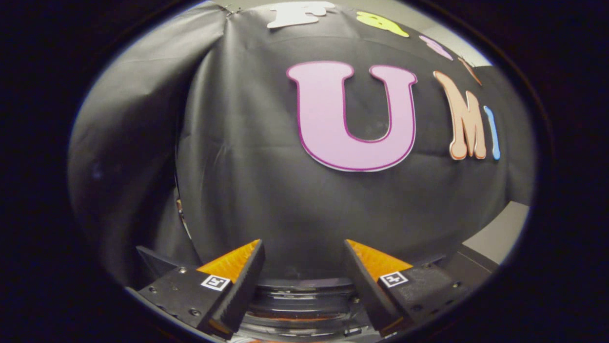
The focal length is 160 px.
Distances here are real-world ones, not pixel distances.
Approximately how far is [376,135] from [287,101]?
236 millimetres

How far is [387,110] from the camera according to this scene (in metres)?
0.335

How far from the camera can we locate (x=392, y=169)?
360mm

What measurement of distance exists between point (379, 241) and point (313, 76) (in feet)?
1.738

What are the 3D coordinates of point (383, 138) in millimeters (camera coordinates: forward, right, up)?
(350, 191, 95)

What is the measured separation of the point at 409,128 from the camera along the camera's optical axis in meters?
0.331

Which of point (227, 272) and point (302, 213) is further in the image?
point (302, 213)

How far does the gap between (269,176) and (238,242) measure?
0.245 meters

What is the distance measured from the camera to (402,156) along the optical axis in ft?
1.141

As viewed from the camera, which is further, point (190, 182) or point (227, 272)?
point (190, 182)

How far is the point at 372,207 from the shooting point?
375mm

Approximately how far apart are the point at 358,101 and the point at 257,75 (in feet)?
0.930

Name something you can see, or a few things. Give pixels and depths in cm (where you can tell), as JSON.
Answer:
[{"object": "big black cloth wall", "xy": [262, 190], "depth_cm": 37.7}, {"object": "pale gray wall", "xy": [496, 234]}]

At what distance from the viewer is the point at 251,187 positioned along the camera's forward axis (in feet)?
1.229

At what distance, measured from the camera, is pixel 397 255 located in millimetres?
359

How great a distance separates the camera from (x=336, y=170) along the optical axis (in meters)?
0.373

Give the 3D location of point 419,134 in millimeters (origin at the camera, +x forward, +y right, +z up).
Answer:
(339, 308, 119)
